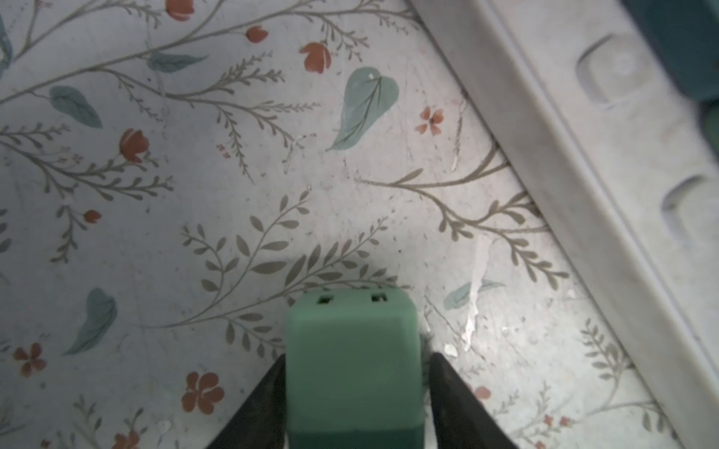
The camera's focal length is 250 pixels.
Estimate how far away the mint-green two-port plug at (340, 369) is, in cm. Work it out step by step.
Actual size ≈ 3.9 cm
Opposite edges: (286, 371), (421, 368)
Size in the image = √((421 - 286)² + (371 - 368)²) = 135 px
Distance from the camera = focal length · actual size / size in the image = 250 · 3.9 / 135 = 7.2 cm
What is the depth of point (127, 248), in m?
0.098
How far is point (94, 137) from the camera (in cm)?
9.8
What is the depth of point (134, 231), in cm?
9.8
